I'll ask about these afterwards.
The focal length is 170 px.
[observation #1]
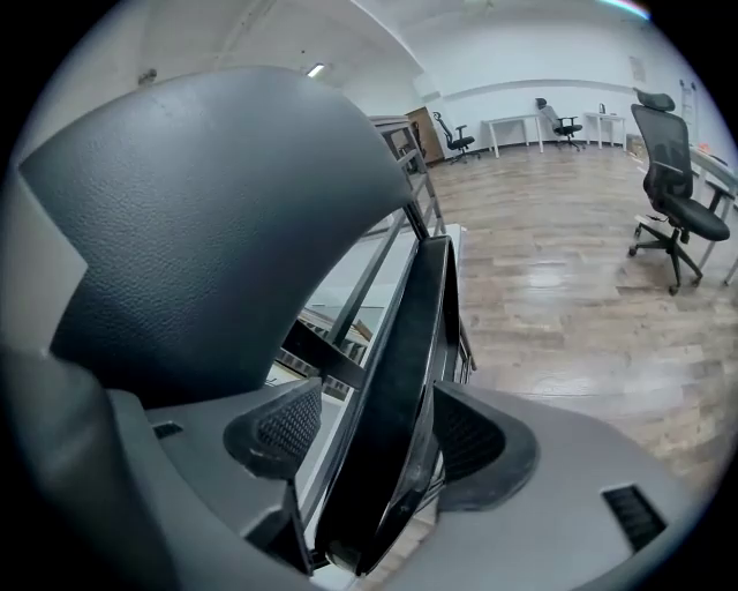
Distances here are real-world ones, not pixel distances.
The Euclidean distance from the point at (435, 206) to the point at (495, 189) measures 1.26 m.
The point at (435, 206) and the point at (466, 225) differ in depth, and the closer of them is the point at (435, 206).
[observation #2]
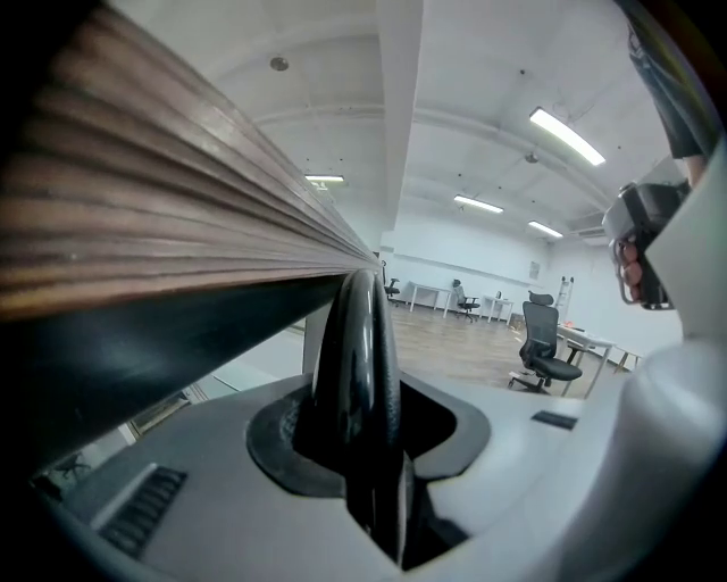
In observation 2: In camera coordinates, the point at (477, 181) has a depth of 3.06 m.
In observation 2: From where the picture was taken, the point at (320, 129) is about 2.42 m away.
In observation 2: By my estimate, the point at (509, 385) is 1.37 m from the camera.
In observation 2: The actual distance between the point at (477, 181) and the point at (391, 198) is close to 2.36 m.
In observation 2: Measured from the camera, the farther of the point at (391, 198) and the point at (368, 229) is the point at (368, 229).
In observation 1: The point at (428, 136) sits 3.07 m from the camera.
